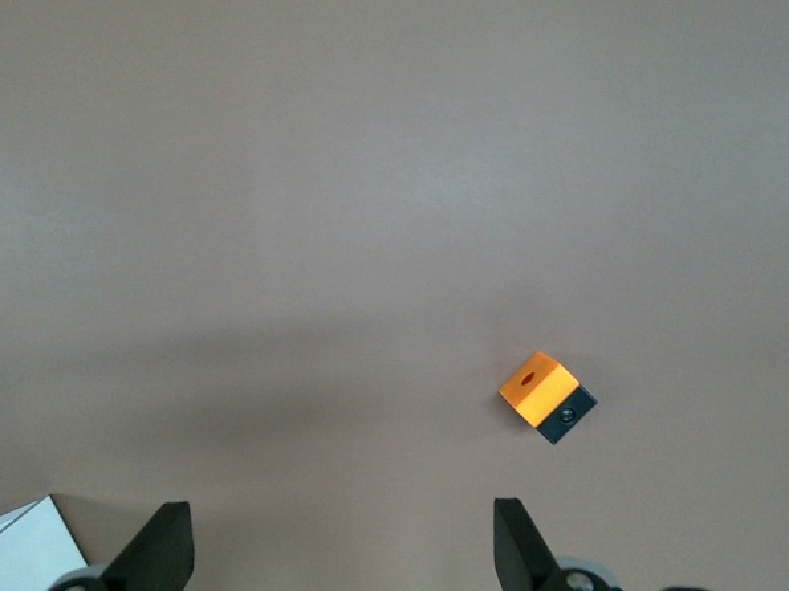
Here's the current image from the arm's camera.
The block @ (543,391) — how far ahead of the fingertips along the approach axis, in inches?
15.5 inches
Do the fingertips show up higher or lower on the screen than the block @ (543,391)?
lower
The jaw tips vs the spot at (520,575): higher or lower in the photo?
higher
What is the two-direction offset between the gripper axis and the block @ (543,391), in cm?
right: 19.7 centimetres / down: 6.5 centimetres
